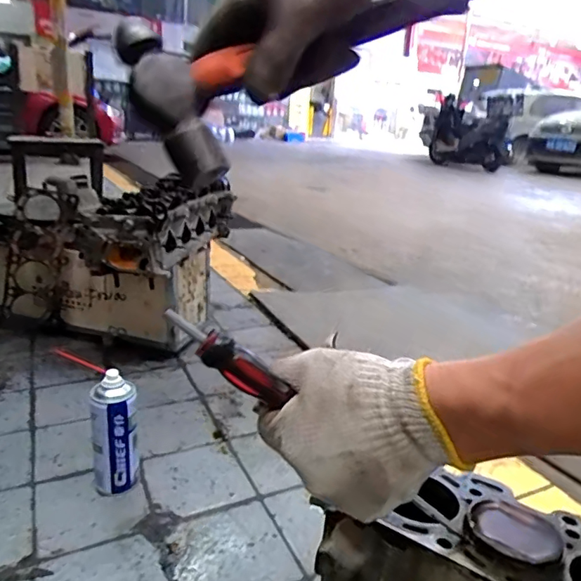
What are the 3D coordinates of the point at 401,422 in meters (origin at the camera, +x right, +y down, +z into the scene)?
(0.067, 0.080, 0.307)

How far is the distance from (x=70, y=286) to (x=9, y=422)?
0.38 m

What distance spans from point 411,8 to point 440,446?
0.36 metres

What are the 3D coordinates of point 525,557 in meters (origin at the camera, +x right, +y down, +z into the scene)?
(0.167, 0.189, 0.364)

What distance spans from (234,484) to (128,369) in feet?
1.37

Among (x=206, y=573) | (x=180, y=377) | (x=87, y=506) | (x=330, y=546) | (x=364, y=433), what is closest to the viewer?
(x=364, y=433)

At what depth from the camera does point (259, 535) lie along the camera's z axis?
2.312 feet

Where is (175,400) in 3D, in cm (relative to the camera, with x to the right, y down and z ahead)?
(-23.1, 22.2, 102.0)

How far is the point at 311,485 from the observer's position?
31.7 cm

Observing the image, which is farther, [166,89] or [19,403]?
[19,403]

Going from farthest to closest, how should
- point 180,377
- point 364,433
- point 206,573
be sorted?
point 180,377 → point 206,573 → point 364,433

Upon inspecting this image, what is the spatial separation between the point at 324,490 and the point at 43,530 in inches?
21.87

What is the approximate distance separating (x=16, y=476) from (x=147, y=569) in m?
0.29

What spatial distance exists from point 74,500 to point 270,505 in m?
0.29

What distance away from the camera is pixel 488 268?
7.282ft

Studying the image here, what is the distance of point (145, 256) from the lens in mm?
998

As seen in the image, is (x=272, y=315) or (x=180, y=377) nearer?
(x=180, y=377)

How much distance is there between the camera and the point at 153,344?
3.829 feet

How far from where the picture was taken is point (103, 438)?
72.2 centimetres

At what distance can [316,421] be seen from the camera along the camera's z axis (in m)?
0.31

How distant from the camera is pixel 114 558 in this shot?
0.65 m

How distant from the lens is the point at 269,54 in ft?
1.08

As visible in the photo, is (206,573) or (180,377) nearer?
(206,573)
